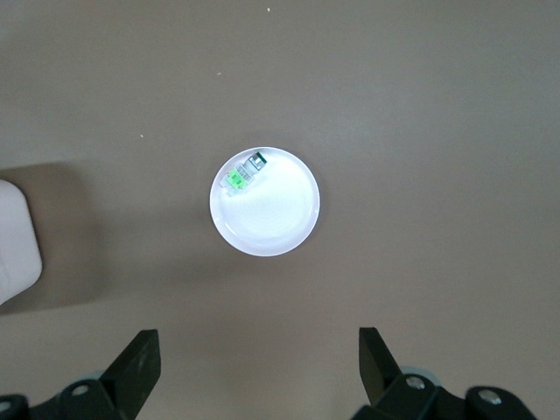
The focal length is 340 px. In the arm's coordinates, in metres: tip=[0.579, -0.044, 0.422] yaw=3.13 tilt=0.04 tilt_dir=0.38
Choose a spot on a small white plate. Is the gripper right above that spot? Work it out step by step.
Small white plate: at (265, 220)
Where the gripper would land: (281, 214)
Gap right in the image ~ -0.029 m
Gap up in the image ~ -0.011 m
Image right, in the arm's axes = (cos(yaw), sin(yaw)) = (cos(3.13), sin(3.13)) = (-1.000, 0.012)
Image up, in the arm's axes = (-sin(yaw), cos(yaw)) = (-0.012, -1.000)
Move = gap right * image right + gap up * image up = -0.029 * (-1.000, 0.012) + (-0.011) * (-0.012, -1.000) = (0.029, 0.011) m
Target = tip + move = (0.579, -0.044) + (0.029, 0.011) = (0.608, -0.033) m
Length of the move = sqrt(0.029**2 + 0.011**2) = 0.031 m
Lined up (within 0.02 m)? 0.031 >= 0.02, so no
